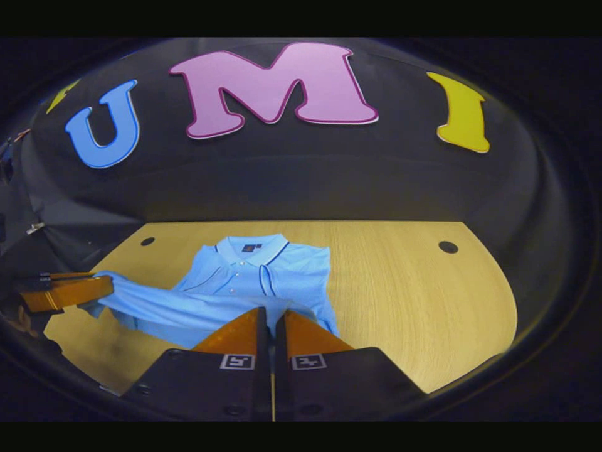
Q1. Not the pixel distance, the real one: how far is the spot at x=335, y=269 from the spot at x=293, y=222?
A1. They're about 22.8 centimeters apart.

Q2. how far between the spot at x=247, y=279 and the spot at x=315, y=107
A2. I get 42.2 centimeters.

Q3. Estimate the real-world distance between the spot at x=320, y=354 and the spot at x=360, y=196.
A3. It's about 46.2 centimeters.

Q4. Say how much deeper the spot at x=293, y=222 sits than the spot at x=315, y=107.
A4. The spot at x=293, y=222 is farther by 26.8 centimeters.

